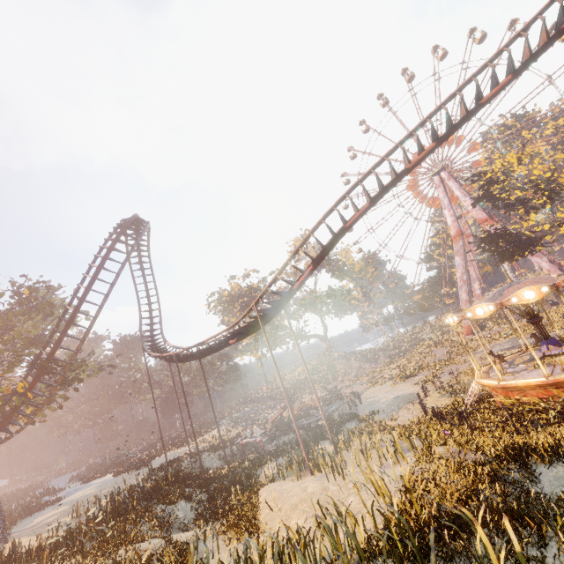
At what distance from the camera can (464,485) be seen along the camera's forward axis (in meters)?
8.34

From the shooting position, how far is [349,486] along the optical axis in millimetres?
11094

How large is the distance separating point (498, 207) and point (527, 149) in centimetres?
639

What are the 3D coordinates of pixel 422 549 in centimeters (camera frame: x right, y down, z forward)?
(264, 503, 530)

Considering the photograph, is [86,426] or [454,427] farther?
[86,426]

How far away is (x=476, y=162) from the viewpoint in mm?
47125

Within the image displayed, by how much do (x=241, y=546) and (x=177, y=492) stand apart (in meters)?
7.15

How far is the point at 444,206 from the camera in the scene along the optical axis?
47.8m

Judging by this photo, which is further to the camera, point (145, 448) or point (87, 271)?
point (145, 448)

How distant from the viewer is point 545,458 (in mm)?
8508

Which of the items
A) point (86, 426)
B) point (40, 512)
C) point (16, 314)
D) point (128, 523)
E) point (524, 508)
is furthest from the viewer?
point (86, 426)

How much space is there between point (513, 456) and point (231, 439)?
2908 cm

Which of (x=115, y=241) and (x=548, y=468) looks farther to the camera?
(x=115, y=241)

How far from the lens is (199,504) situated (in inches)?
656

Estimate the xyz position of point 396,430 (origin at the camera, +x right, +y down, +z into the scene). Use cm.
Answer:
(654, 852, 1617)

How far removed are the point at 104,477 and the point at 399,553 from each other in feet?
143

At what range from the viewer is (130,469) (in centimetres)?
3238

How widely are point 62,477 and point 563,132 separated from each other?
12179 cm

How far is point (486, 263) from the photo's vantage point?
5697 centimetres

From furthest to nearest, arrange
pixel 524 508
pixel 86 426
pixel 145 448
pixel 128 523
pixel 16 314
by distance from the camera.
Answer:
pixel 86 426 → pixel 145 448 → pixel 16 314 → pixel 128 523 → pixel 524 508

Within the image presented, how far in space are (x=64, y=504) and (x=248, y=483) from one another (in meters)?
22.8

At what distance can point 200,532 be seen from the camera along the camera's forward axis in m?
12.7

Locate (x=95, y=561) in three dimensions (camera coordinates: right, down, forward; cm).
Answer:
(-723, 1085, 1094)
